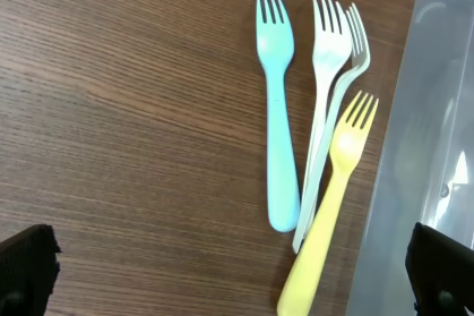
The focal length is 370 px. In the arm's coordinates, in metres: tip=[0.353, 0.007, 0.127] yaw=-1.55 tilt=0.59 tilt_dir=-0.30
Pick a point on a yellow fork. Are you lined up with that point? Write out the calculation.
Yellow fork: pixel (330, 214)
Spot straight below the gripper: (185, 188)
Error right in the picture ≈ 0.096 m
Error up in the picture ≈ -0.018 m
Picture right, in the arm's axes = (cos(yaw), sin(yaw)) = (cos(-1.55), sin(-1.55)) = (0.021, -1.000)
Picture up, in the arm's axes = (-sin(yaw), cos(yaw)) = (1.000, 0.021)
Move = error right × picture right + error up × picture up = 0.096 × (0.021, -1.000) + (-0.018) × (1.000, 0.021) = (-0.016, -0.096) m
Target = tip + move = (0.353, 0.007) + (-0.016, -0.096) = (0.337, -0.089) m
Length of the move = √((-0.016)² + (-0.096)²) = 0.097 m
Lined up (within 0.02 m)? 0.097 ≥ 0.02, so no
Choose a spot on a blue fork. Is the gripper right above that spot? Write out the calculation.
Blue fork: pixel (275, 124)
Spot straight below the gripper: (185, 188)
Error right in the picture ≈ 0.058 m
Error up in the picture ≈ 0.042 m
Picture right, in the arm's axes = (cos(yaw), sin(yaw)) = (cos(-1.55), sin(-1.55)) = (0.021, -1.000)
Picture up, in the arm's axes = (-sin(yaw), cos(yaw)) = (1.000, 0.021)
Move = error right × picture right + error up × picture up = 0.058 × (0.021, -1.000) + 0.042 × (1.000, 0.021) = (0.043, -0.057) m
Target = tip + move = (0.353, 0.007) + (0.043, -0.057) = (0.396, -0.050) m
Length of the move = √(0.043² + (-0.057)²) = 0.071 m
Lined up (within 0.02 m)? 0.071 ≥ 0.02, so no
